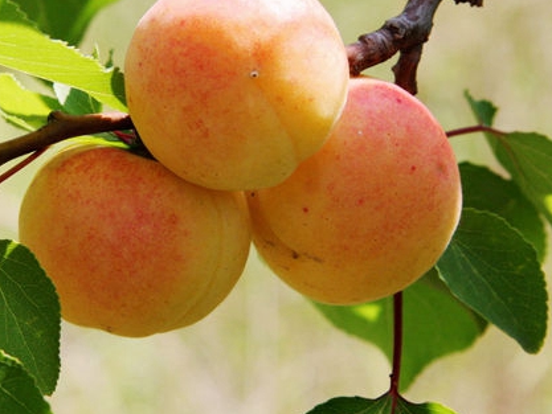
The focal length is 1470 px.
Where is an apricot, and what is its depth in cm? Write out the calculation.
Pixel: (133, 240)
Edge pixels: (21, 203), (238, 277)
Size in pixels = √((238 − 21)² + (277 − 203)²) = 229 px
Physical size ≈ 4.5 cm
Depth = focal length × physical size / size in pixels = 1470 × 4.5 / 229 = 28.9 cm
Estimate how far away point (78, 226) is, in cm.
28.9
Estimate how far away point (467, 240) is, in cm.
33.3
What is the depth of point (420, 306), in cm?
38.9
